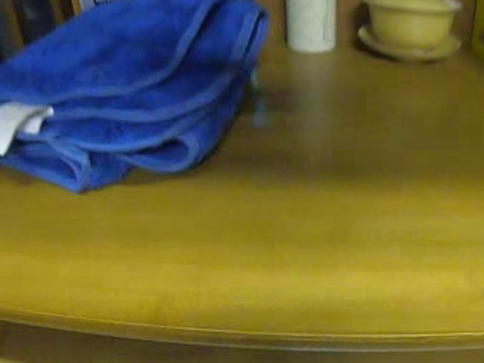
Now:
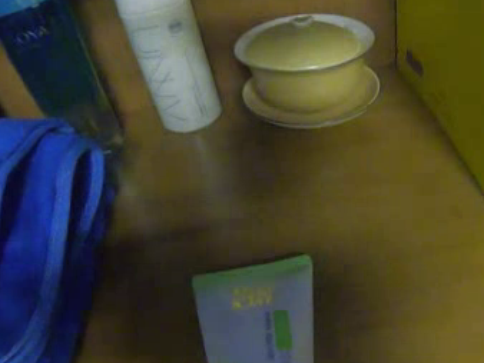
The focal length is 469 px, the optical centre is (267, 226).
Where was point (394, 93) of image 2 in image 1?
[468, 57]
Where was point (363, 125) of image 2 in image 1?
[443, 67]
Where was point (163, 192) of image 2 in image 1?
[280, 86]
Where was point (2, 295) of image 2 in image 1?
[187, 68]
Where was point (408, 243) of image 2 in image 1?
[481, 124]
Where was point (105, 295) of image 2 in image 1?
[242, 122]
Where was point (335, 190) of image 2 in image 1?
[426, 94]
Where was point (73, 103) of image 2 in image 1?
hidden
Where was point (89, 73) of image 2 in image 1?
out of view
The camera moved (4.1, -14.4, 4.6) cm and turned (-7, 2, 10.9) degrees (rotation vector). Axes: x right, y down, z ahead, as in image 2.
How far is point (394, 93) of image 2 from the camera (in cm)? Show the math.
In image 1: (468, 57)
Lens distortion: too large to triangulate
Estimated depth ~ 31.2 cm
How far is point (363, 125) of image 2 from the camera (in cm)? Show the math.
In image 1: (443, 67)
Lens distortion: too large to triangulate
Estimated depth ~ 29.3 cm
